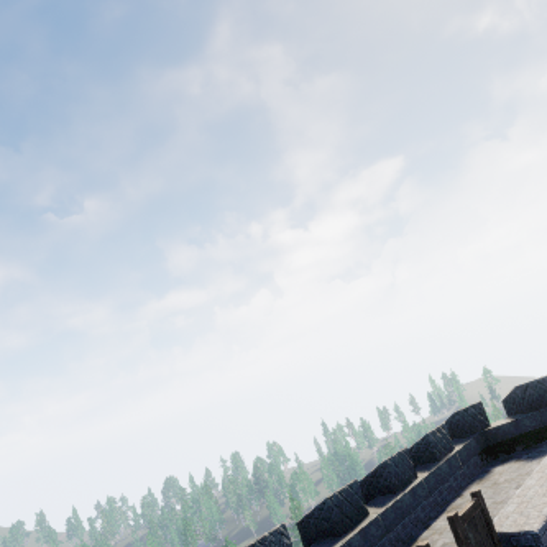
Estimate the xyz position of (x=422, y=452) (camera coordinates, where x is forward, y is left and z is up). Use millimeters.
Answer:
(15923, -4645, -5661)

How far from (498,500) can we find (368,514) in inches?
155

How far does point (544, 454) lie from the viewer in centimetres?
1670

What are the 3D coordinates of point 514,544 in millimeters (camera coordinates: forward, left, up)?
(8548, -4113, -4652)

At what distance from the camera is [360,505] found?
1210 centimetres

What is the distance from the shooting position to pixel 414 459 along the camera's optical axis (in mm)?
16091

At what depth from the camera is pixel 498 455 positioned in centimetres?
1804

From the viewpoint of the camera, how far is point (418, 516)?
1321cm

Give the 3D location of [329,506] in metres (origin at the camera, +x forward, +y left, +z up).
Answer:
(11.35, -1.27, -5.35)

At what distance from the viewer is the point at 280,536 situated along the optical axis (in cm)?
981

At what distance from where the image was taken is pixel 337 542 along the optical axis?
10810 millimetres

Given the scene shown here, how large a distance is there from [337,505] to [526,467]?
25.1 ft

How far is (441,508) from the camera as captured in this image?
561 inches

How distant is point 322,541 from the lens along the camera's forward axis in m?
11.3

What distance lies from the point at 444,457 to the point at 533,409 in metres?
5.01

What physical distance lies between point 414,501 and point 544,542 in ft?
17.4
